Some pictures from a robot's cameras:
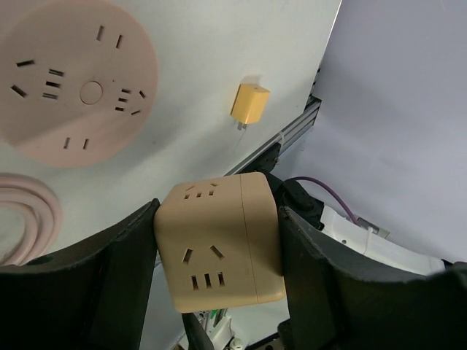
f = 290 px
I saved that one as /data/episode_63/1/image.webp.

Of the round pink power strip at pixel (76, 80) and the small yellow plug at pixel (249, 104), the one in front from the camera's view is the round pink power strip.
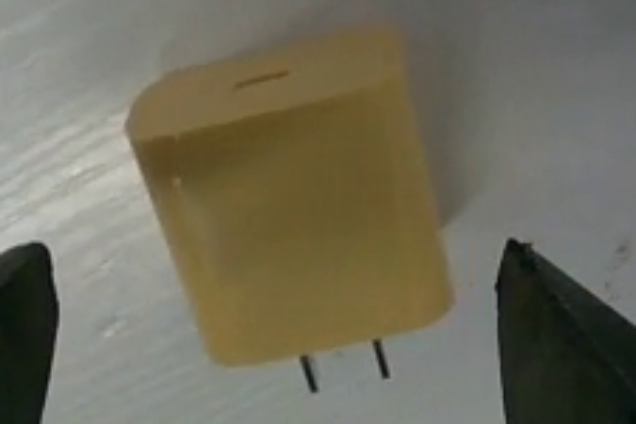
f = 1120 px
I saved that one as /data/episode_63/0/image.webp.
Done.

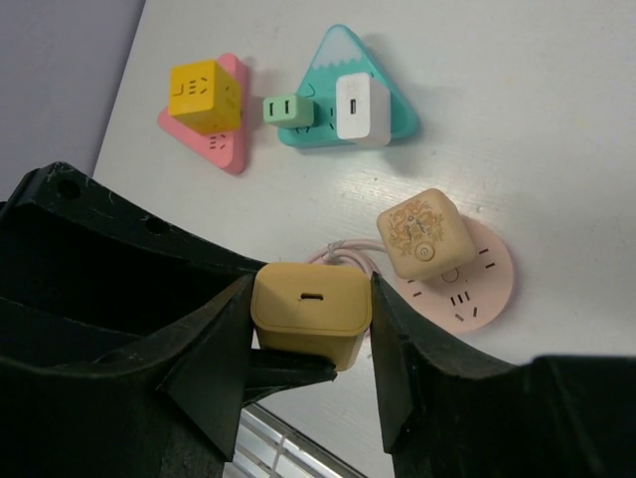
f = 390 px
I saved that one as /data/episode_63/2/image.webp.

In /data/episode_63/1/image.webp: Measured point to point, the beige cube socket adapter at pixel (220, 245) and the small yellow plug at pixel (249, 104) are 10 inches apart.
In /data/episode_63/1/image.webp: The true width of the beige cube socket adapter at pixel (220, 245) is 2 inches.
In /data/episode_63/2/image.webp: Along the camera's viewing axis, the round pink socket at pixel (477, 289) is 13 inches out.
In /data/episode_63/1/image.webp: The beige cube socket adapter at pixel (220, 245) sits 5 inches from the camera.
